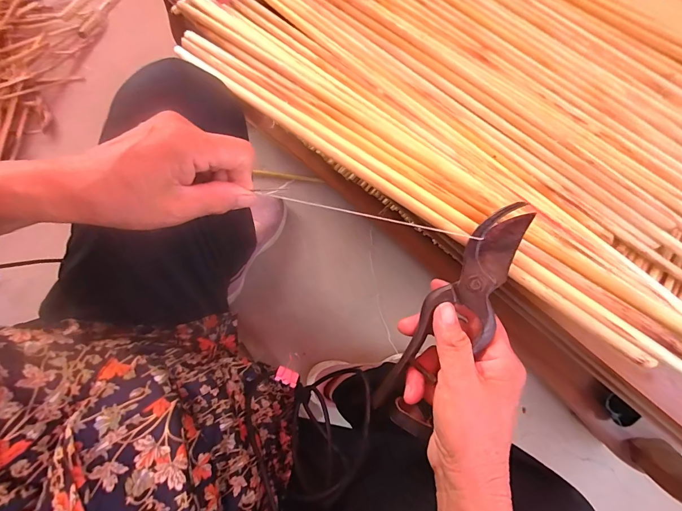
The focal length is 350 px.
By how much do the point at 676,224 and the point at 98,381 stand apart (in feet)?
1.502

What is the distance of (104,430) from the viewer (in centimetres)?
19.4

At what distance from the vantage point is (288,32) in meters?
0.372

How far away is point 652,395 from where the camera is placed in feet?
1.025

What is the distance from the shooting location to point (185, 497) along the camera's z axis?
0.195 meters

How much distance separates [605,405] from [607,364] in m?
0.323

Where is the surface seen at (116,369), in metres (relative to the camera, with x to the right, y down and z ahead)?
(-0.136, 0.069, 0.211)

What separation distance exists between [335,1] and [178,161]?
285mm

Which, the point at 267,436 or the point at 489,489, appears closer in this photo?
the point at 489,489

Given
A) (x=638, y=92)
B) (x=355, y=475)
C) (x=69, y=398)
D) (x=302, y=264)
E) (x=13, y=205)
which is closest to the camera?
(x=69, y=398)

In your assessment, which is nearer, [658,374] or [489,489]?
[489,489]

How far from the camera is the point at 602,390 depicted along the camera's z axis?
0.577 metres

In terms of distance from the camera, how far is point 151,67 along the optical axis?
0.301 m

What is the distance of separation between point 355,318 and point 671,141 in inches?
20.81

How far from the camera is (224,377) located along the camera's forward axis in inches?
13.02

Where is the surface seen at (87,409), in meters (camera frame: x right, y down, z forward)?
(-0.136, 0.083, 0.188)

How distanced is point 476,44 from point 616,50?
145 millimetres

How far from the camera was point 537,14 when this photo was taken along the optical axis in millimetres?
381

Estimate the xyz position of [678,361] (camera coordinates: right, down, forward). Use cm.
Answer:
(21.5, 6.8, 22.3)

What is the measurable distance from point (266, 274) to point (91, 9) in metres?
0.759

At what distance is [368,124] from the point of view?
1.002 ft

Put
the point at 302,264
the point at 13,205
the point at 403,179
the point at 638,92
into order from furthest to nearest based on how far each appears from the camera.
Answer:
the point at 302,264 > the point at 638,92 > the point at 403,179 > the point at 13,205

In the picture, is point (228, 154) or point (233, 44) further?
point (233, 44)
